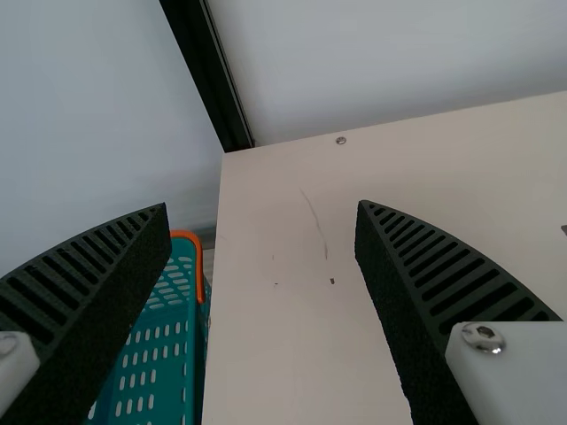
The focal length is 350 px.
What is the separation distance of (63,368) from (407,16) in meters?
0.482

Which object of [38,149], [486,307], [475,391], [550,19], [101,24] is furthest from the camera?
[38,149]

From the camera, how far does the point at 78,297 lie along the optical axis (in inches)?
3.23

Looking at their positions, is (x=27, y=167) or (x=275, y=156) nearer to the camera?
(x=275, y=156)

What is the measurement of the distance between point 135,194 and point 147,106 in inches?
7.77

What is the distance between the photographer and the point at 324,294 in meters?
0.346

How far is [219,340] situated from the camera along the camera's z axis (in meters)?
0.337

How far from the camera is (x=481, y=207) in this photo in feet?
1.221

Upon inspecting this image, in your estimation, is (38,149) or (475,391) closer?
(475,391)

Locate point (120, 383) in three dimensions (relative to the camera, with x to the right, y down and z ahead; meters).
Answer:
(-0.265, 0.289, 0.559)

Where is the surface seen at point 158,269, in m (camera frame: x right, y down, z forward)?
(-0.044, 0.022, 0.121)

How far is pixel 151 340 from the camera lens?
59.4 centimetres

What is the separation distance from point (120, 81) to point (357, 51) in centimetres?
31.7

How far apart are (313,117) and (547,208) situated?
318mm

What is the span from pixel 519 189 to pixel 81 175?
636mm

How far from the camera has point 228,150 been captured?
1.665ft

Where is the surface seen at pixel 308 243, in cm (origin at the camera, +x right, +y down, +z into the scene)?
(2.8, 4.0, 38.5)

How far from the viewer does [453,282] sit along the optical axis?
0.089 meters

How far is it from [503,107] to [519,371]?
1.640 ft

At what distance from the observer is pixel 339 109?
1.701 ft

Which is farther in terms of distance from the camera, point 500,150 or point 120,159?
point 120,159

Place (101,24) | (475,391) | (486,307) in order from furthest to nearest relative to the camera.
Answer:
(101,24), (486,307), (475,391)

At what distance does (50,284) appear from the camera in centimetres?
8.4
